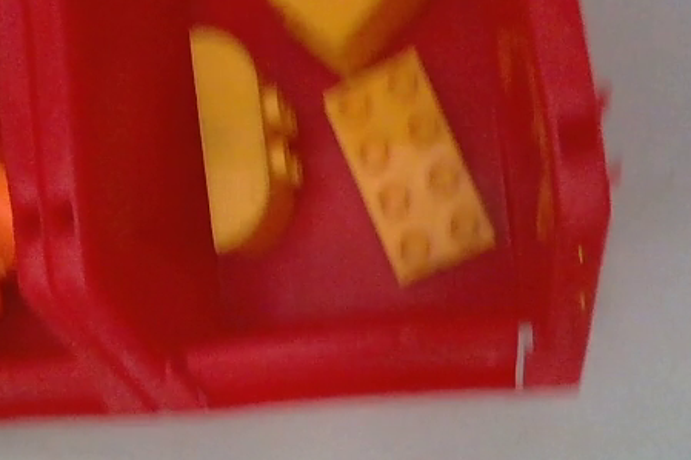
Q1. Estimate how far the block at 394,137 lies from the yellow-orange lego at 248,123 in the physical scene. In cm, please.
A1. 4.5 cm

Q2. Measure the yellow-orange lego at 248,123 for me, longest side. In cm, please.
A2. 6.2 cm

